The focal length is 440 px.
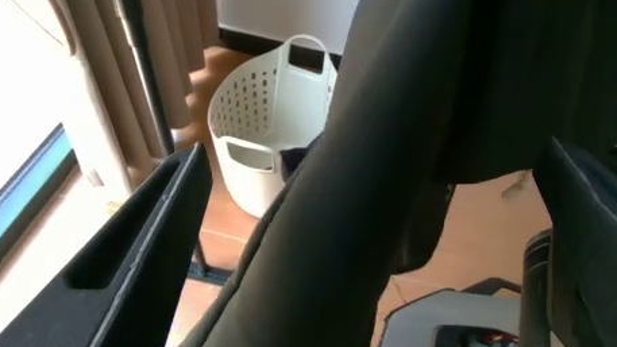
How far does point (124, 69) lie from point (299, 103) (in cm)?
51.5

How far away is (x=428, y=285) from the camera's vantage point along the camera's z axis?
3.915 ft

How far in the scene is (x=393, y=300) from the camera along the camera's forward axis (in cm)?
115.3

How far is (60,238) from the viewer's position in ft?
4.17

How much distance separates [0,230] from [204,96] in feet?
2.38

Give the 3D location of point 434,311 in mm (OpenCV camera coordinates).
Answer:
(267, 292, 909)

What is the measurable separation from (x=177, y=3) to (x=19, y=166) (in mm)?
670

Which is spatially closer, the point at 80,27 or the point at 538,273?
the point at 538,273

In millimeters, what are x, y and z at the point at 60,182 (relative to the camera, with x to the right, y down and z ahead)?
(-747, 29, 1383)

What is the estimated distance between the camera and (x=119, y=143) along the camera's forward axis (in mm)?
1276

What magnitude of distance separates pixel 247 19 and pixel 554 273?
1.58m

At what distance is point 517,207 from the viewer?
137.7cm

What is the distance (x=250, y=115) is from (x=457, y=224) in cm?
71.0

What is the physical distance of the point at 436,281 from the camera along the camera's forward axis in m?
1.20

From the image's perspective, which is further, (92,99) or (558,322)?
(92,99)

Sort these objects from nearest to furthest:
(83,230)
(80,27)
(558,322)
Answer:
1. (558,322)
2. (80,27)
3. (83,230)

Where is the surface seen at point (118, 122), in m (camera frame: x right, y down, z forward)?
(-0.503, -0.137, 1.208)

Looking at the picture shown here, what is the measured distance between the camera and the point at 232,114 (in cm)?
128.2

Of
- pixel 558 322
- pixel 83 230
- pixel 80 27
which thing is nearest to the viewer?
pixel 558 322

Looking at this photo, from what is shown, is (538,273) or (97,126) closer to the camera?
(538,273)

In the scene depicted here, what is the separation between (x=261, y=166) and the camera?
1165 millimetres

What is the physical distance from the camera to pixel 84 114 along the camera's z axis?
45.83 inches

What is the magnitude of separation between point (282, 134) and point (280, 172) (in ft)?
1.19
